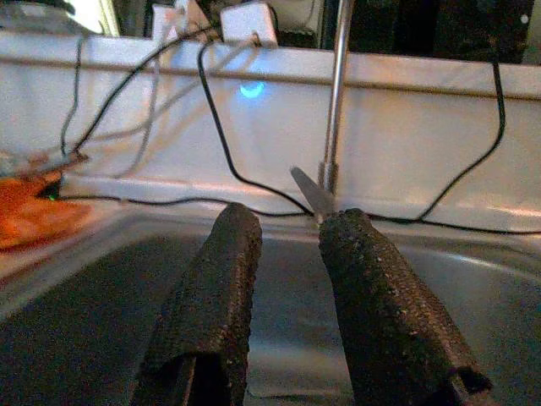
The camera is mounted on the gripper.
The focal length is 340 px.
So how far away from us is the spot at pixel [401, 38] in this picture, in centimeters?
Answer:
About 52.5 cm.
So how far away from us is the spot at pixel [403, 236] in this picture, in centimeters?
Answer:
About 44.2 cm.
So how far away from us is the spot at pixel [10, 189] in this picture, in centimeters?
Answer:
About 32.1 cm.
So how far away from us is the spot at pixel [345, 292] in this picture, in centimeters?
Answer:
About 8.0 cm.
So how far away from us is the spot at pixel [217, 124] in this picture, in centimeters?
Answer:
About 41.9 cm.
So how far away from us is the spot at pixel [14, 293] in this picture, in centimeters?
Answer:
About 23.9 cm.
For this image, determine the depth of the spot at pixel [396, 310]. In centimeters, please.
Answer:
It's about 6.2 cm away.
